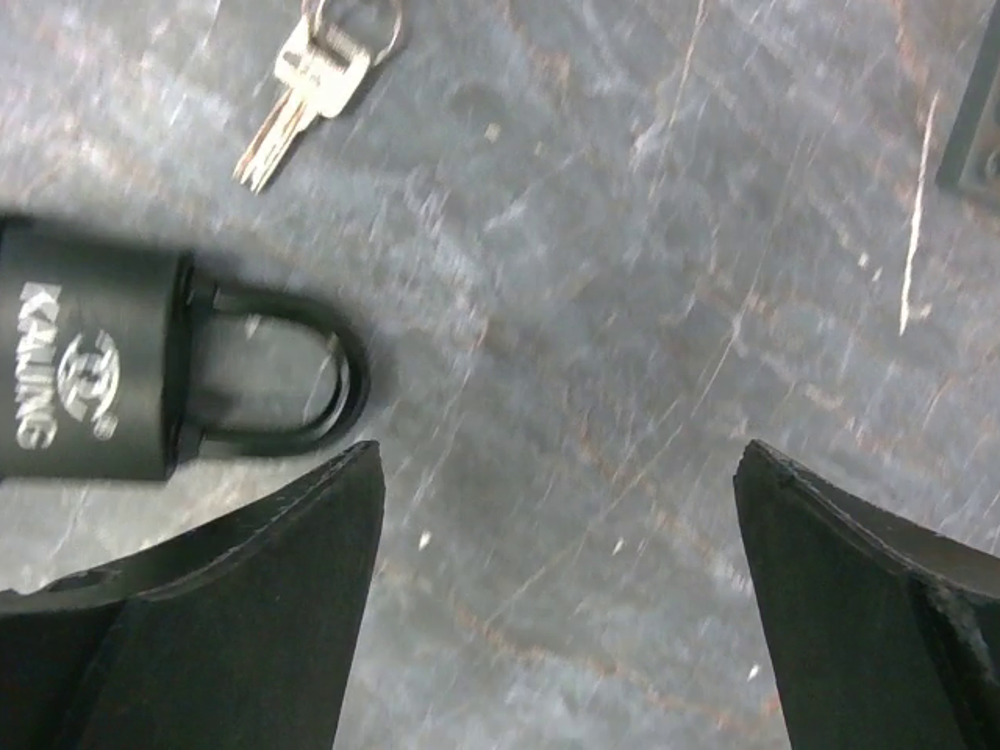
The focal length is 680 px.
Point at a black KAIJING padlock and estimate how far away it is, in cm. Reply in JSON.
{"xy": [57, 319], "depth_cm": 13.1}
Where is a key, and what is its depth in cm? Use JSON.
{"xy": [319, 66], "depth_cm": 15.1}
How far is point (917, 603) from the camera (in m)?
0.072
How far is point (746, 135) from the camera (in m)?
0.183
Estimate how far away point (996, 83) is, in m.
0.188
